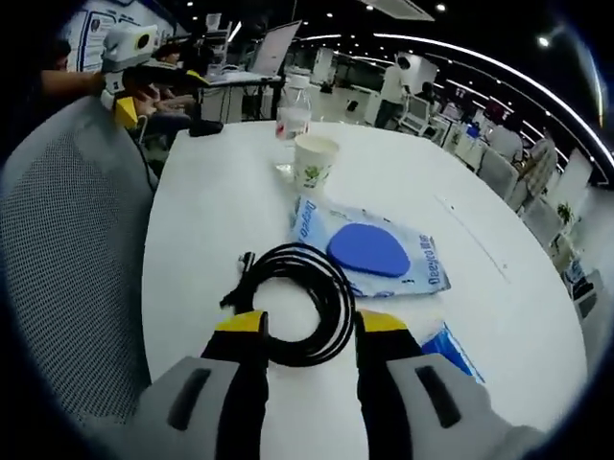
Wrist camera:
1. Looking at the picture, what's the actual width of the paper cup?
Approximately 6 centimeters.
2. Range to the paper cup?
Approximately 27 centimeters.
